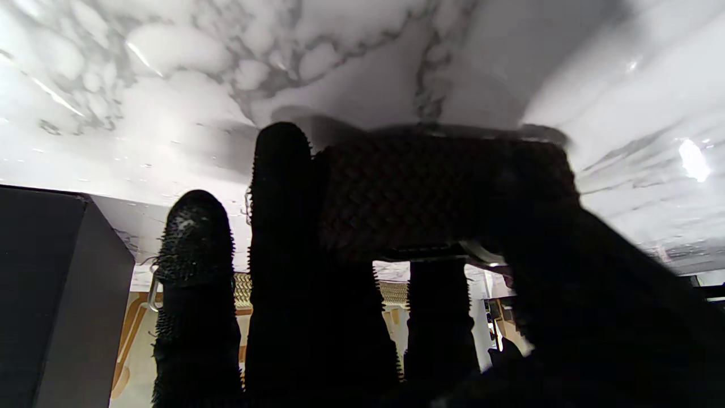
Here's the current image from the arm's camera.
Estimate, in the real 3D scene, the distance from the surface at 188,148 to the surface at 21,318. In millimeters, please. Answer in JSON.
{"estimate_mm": 93}
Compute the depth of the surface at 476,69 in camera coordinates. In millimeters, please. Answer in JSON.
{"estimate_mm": 82}
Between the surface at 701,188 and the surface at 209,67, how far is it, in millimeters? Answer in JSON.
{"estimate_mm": 254}
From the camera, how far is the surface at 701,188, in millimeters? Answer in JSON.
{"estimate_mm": 173}
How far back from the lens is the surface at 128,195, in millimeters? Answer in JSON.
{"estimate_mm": 141}
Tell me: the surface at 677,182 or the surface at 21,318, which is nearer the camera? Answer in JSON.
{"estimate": "surface at 21,318"}
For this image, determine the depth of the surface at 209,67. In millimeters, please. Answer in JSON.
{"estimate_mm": 76}
